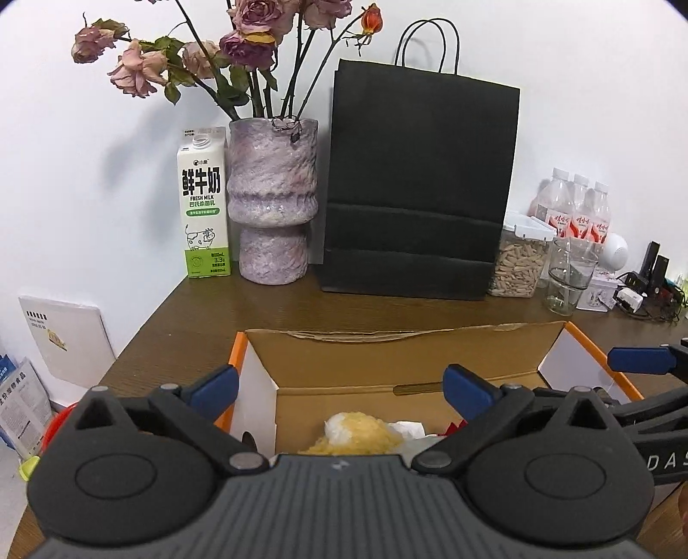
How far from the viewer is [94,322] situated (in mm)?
651

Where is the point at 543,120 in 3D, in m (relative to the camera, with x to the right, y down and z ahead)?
(0.365, -0.302, 0.438)

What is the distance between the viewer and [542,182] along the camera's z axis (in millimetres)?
492

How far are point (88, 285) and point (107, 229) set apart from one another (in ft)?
0.595

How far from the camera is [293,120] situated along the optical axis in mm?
365

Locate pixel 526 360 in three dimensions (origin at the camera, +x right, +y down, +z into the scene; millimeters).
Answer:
(201, 79, 301)

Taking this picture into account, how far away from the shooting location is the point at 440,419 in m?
0.260

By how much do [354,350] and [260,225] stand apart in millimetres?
234

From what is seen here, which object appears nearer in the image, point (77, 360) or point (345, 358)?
point (345, 358)

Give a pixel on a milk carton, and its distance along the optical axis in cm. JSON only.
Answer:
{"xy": [203, 207], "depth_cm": 43.4}

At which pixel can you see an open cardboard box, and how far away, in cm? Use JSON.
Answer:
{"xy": [400, 357], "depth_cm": 27.6}

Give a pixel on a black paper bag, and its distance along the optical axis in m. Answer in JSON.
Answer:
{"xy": [417, 185], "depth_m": 0.405}

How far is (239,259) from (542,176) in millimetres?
555

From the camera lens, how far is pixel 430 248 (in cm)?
44.0

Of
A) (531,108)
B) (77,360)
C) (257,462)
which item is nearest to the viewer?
(257,462)

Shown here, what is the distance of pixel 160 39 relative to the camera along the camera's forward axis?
10.48 inches

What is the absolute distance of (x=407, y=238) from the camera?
1.429 feet

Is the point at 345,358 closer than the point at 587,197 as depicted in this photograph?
Yes

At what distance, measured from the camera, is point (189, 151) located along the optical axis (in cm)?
39.5

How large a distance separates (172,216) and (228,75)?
29.5cm
